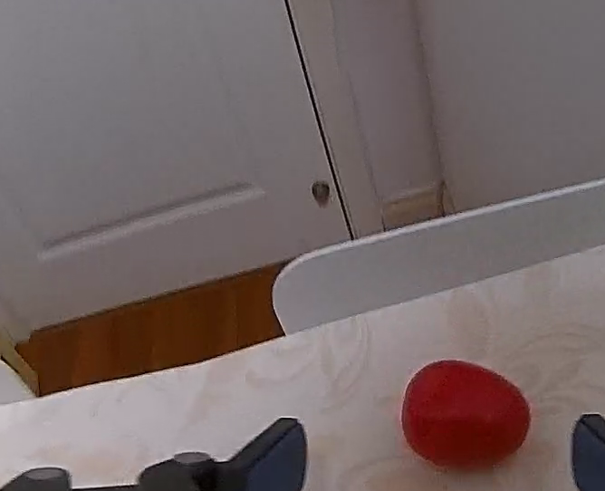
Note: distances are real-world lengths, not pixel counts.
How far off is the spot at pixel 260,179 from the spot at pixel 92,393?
The spot at pixel 92,393 and the spot at pixel 260,179 sit about 102.0 cm from each other.
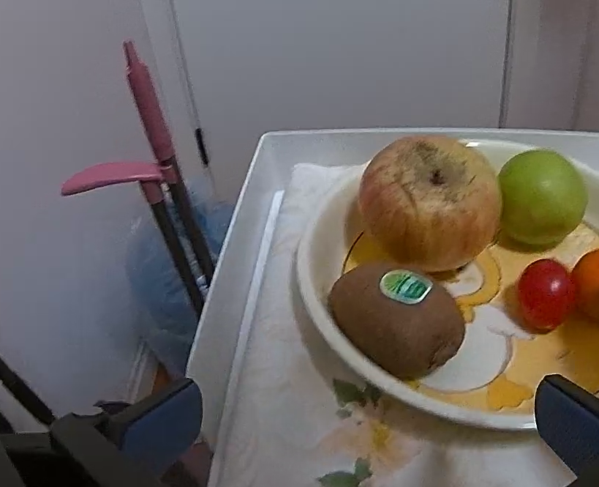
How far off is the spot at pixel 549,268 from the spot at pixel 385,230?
The spot at pixel 385,230 and the spot at pixel 549,268 sit about 8.0 cm from each other.
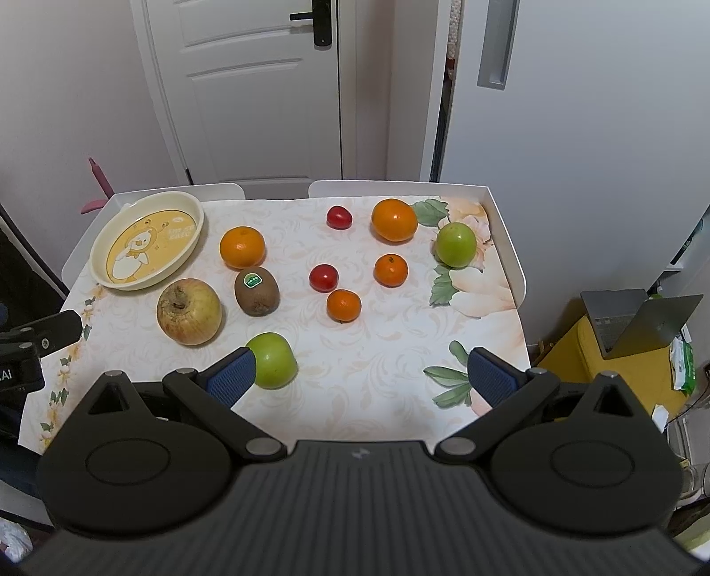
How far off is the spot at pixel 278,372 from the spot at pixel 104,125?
The spot at pixel 104,125 and the spot at pixel 278,372 sit about 116.8 cm from each other.
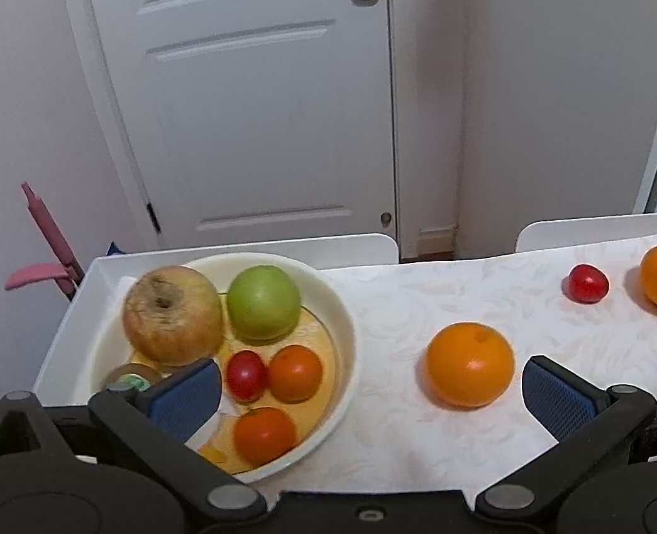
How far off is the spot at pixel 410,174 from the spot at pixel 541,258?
The spot at pixel 541,258 and the spot at pixel 410,174 sit about 97.2 cm from each other.
